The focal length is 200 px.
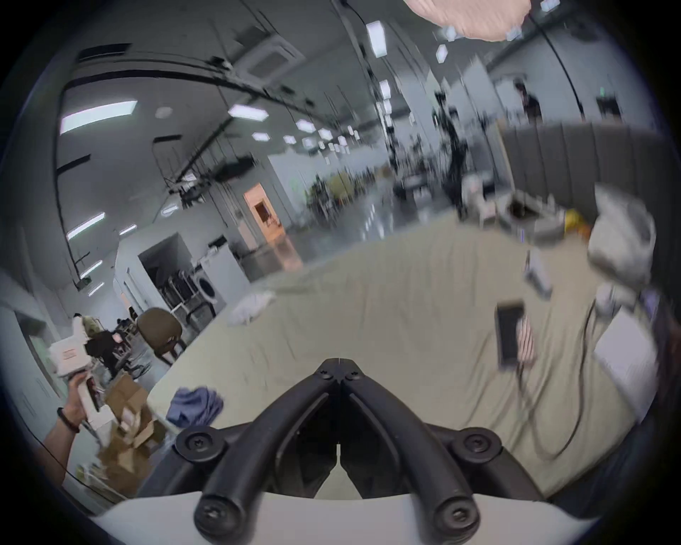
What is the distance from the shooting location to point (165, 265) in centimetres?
541.9

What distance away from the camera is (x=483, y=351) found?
298 mm

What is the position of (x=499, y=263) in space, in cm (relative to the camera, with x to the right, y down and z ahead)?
(45.5, -2.8, 46.3)

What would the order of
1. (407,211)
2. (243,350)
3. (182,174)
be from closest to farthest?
(243,350) → (407,211) → (182,174)

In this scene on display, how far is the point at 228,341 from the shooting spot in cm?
78.5

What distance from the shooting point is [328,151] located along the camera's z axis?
6419mm

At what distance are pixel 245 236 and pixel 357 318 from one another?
8.024 meters

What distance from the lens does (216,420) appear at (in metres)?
0.385

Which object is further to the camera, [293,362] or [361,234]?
[361,234]

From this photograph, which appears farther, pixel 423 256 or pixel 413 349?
pixel 423 256

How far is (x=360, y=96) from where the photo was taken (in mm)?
5445

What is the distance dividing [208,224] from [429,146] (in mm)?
7590

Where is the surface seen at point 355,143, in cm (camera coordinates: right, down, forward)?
(51.7, -461.8, 625.7)

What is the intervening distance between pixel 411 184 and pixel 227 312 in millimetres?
3710

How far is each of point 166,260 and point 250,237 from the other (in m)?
3.495

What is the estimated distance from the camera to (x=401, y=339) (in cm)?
42.9

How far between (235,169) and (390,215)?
5.937 metres

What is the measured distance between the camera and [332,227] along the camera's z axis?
478.4cm

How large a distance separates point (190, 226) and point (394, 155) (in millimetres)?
7035

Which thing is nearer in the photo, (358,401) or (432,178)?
(358,401)

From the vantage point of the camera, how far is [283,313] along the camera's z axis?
0.788m

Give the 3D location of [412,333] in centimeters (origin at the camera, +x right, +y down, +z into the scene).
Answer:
(16.4, 13.9, 42.9)

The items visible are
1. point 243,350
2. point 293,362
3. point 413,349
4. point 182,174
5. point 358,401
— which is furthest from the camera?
point 182,174
